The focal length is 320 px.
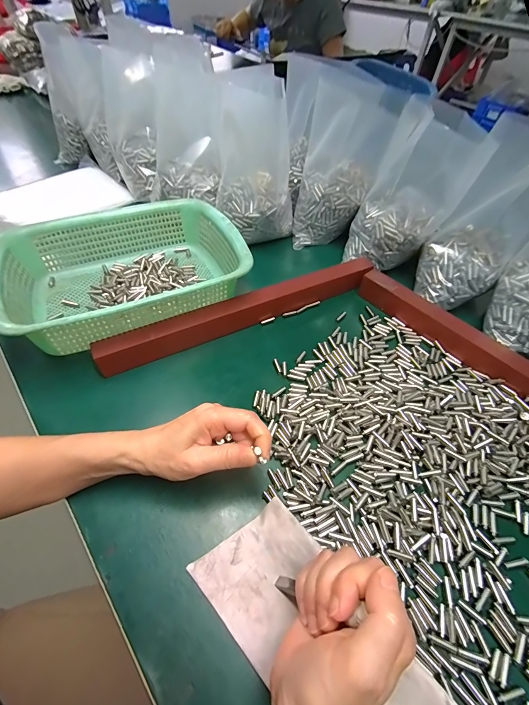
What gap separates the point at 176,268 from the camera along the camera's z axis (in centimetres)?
50.0

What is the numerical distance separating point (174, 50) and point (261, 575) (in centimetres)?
81.3

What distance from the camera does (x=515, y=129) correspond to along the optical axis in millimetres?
358

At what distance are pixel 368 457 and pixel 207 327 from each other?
238mm

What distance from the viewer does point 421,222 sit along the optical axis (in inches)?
18.36

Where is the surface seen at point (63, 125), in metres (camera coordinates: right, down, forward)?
(-0.429, -0.484, 0.682)

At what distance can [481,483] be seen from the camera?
308 mm

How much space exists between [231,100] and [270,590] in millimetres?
575

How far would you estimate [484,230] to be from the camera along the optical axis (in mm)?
452

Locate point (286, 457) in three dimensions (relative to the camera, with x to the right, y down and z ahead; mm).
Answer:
(22, 103, 316)

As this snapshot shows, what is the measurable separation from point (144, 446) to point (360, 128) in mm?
472

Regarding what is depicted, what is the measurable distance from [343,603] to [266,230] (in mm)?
502

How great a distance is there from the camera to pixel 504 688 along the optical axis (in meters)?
0.219

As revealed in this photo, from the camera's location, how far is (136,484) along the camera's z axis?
0.984 feet

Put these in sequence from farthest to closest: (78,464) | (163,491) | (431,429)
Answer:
(431,429)
(163,491)
(78,464)

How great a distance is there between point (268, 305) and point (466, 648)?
37.3cm

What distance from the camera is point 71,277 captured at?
476 mm

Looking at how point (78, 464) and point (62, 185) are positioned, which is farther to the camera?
point (62, 185)

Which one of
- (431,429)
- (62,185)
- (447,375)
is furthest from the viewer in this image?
(62,185)

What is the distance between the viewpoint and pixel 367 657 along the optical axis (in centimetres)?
15.2

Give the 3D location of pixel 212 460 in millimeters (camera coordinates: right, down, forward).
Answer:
(-42, 86, 255)

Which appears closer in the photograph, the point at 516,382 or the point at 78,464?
the point at 78,464
